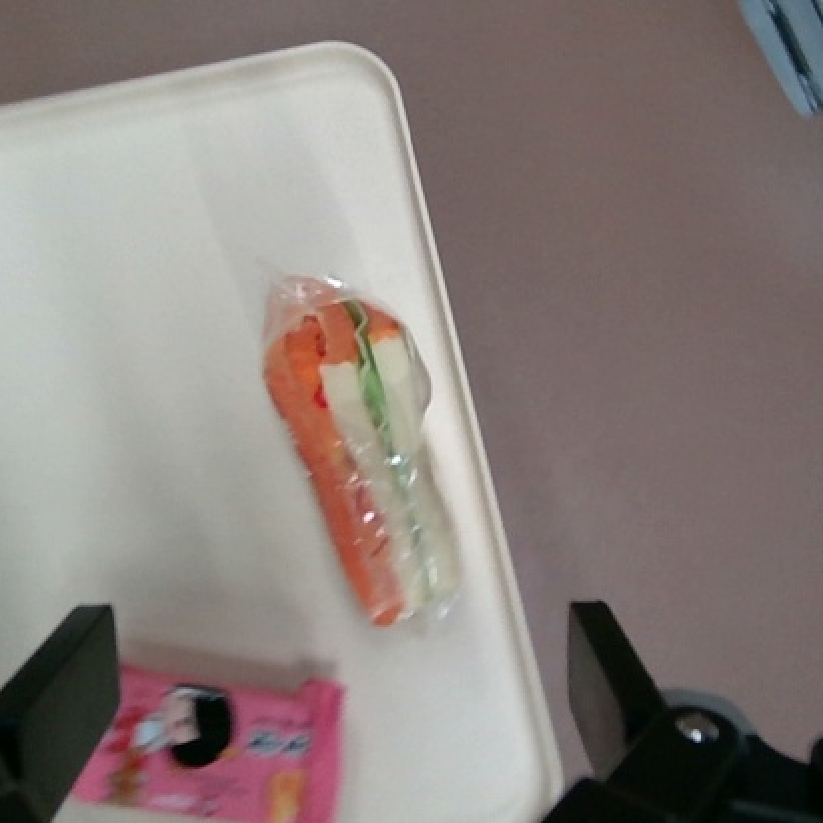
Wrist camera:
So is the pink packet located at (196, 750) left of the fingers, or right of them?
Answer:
Left.
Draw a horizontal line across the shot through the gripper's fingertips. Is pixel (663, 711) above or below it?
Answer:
Below.
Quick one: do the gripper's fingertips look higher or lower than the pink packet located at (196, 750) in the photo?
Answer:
Higher.
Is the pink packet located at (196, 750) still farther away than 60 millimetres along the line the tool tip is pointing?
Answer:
Yes.
